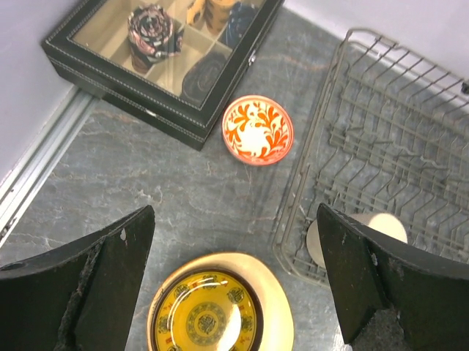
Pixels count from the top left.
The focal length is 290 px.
Along the tool axis, the small red-orange bowl at <258, 131> sits beyond the tool tip by 29 cm.
Along where the gripper points, the separation between its tips and the beige cup at <386, 223> is 10 cm.
With respect to the fingers, the beige cup at <386, 223> is located on the right.
